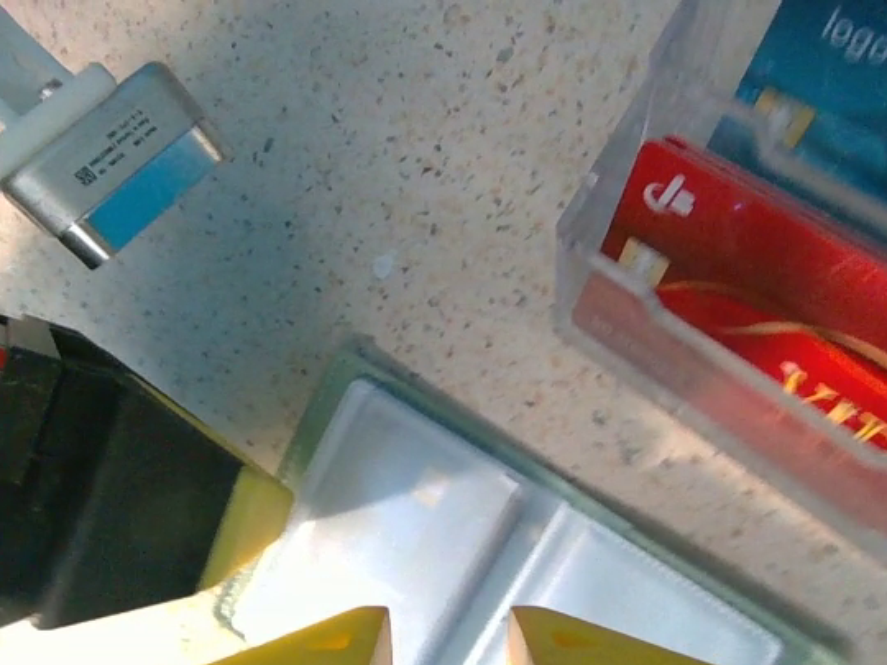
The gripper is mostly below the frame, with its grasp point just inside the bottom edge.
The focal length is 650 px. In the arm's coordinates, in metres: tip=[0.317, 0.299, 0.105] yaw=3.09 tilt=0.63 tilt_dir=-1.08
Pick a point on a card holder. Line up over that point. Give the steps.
Card holder: at (536, 575)
Spot straight below the gripper: (559, 548)
Error right in the image ≈ -0.007 m
Error up in the image ≈ -0.008 m
Image right, in the arm's axes = (cos(yaw), sin(yaw)) = (cos(3.09), sin(3.09)) = (-0.999, 0.052)
Image up, in the arm's axes = (-sin(yaw), cos(yaw)) = (-0.052, -0.999)
Move = error right · image right + error up · image up = -0.007 · (-0.999, 0.052) + (-0.008) · (-0.052, -0.999) = (0.007, 0.008) m
New position = tip + move = (0.317, 0.299) + (0.007, 0.008) = (0.324, 0.307) m
Distance to move = √(0.007² + 0.008²) = 0.011 m
Lined up to begin with (within 0.02 m)? 0.011 < 0.02, so yes
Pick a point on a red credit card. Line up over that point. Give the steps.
Red credit card: at (766, 314)
Spot straight below the gripper: (559, 548)
Error right in the image ≈ 0.049 m
Error up in the image ≈ 0.054 m
Image right, in the arm's axes = (cos(yaw), sin(yaw)) = (cos(3.09), sin(3.09)) = (-0.999, 0.052)
Image up, in the arm's axes = (-sin(yaw), cos(yaw)) = (-0.052, -0.999)
Move = error right · image right + error up · image up = 0.049 · (-0.999, 0.052) + 0.054 · (-0.052, -0.999) = (-0.052, -0.051) m
New position = tip + move = (0.317, 0.299) + (-0.052, -0.051) = (0.265, 0.248) m
Distance to move = √((-0.052)² + (-0.051)²) = 0.073 m
Lined up to begin with (within 0.02 m)? 0.073 ≥ 0.02, so no
